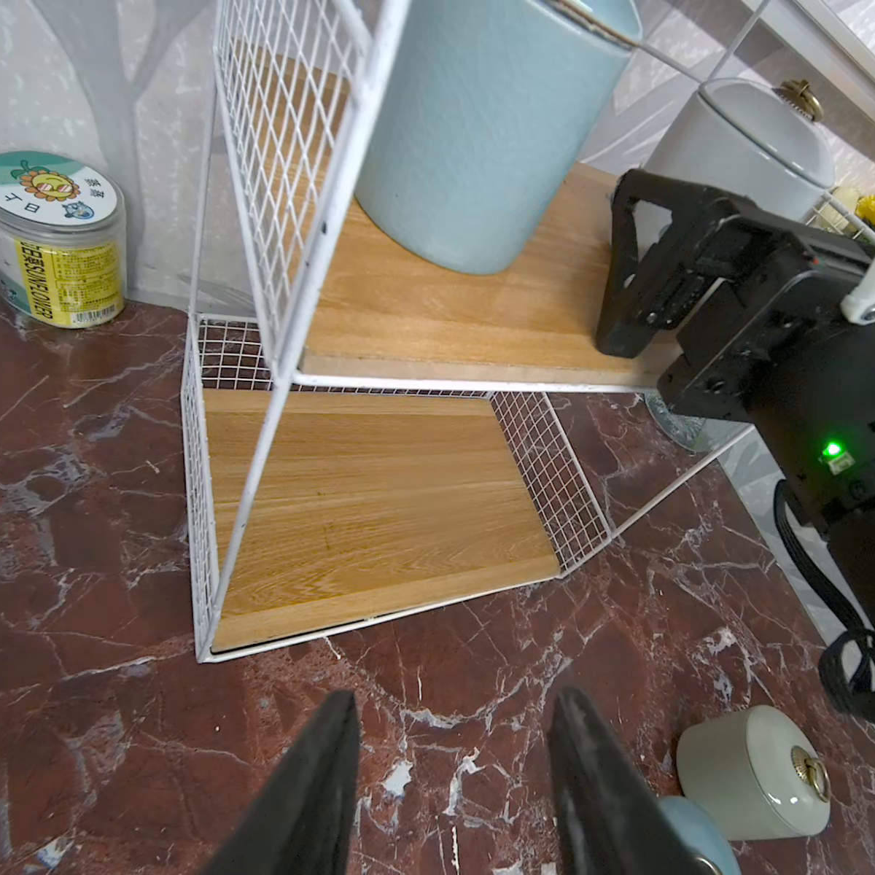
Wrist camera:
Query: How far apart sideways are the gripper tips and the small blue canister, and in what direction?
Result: Roughly 1.6 cm to the right for the small blue canister.
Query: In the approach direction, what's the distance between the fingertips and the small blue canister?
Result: 10.7 cm forward.
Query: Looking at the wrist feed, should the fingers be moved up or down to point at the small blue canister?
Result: Move up in the image.
